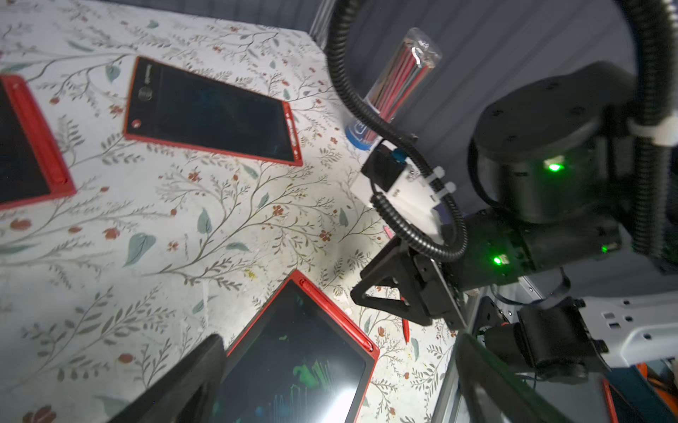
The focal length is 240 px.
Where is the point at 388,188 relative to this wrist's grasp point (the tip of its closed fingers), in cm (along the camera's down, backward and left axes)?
(-6.7, -9.6, -4.0)

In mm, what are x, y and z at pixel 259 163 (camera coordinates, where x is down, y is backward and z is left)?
(-65, -349, 116)

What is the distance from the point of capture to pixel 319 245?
0.332 metres

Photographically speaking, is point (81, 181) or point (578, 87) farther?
point (81, 181)

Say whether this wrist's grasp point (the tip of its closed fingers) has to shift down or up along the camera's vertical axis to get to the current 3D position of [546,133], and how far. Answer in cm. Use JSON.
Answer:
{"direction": "up", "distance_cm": 8.6}

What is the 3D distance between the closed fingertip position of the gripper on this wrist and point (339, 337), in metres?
0.203

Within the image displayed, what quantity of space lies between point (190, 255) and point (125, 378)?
10.1 cm

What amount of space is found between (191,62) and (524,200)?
46.8cm

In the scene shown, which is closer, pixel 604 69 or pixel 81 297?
pixel 604 69

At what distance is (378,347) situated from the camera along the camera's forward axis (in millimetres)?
302

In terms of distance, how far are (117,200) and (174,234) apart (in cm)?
6.1

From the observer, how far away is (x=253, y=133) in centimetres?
36.4

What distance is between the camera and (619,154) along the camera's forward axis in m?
0.116

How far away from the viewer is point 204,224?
0.267 m

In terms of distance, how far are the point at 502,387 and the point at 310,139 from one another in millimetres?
413

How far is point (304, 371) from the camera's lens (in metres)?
0.243

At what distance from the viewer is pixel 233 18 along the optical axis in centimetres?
51.4

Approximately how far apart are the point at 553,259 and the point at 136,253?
340 mm

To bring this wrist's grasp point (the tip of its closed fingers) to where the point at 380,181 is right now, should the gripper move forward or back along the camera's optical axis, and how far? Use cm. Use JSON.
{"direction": "forward", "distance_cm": 9.7}

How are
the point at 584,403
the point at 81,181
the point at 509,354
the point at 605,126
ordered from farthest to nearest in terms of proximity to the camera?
1. the point at 584,403
2. the point at 509,354
3. the point at 81,181
4. the point at 605,126

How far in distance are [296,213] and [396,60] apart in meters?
0.286

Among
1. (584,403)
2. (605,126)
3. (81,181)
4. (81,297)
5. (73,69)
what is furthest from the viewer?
(584,403)

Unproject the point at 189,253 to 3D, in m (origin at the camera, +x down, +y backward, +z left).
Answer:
(0.041, -0.245, 0.154)

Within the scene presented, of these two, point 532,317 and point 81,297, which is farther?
point 532,317

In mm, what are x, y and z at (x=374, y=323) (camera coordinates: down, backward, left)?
(140, -316, -48)

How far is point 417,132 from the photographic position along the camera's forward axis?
25.03 inches

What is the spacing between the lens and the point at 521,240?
0.543ft
